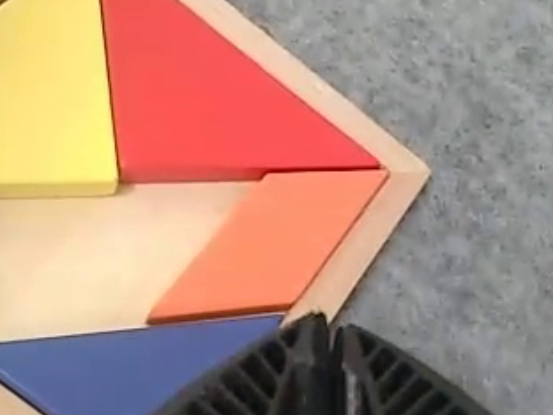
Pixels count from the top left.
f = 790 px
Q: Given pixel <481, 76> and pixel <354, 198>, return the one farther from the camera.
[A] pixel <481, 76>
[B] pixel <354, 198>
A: [A] pixel <481, 76>
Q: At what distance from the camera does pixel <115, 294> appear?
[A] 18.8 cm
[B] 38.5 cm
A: [A] 18.8 cm
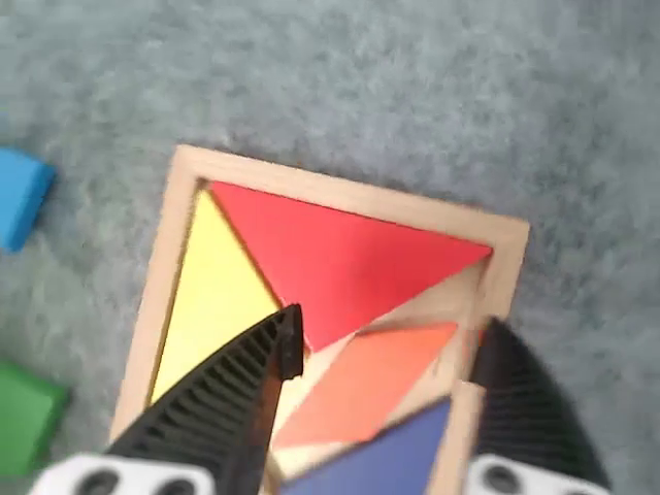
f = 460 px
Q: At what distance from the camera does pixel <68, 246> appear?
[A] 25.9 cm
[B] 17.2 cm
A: [B] 17.2 cm
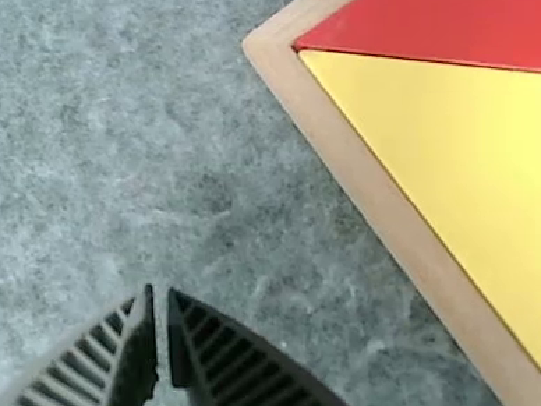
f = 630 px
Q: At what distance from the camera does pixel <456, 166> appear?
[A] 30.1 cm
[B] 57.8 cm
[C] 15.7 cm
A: [C] 15.7 cm
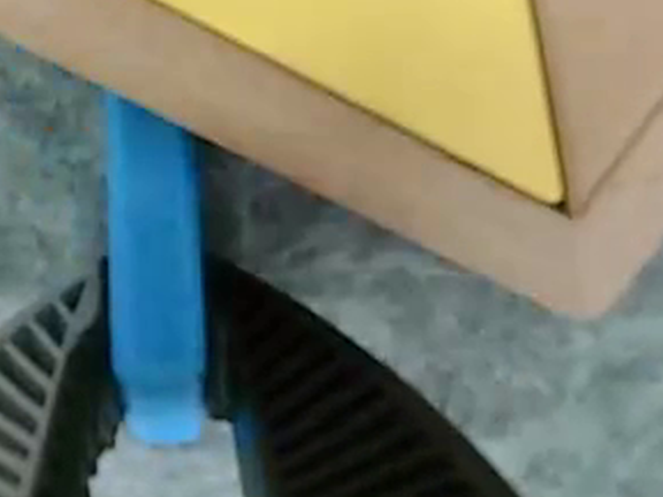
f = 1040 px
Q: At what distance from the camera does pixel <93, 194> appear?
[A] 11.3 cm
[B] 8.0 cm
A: [A] 11.3 cm
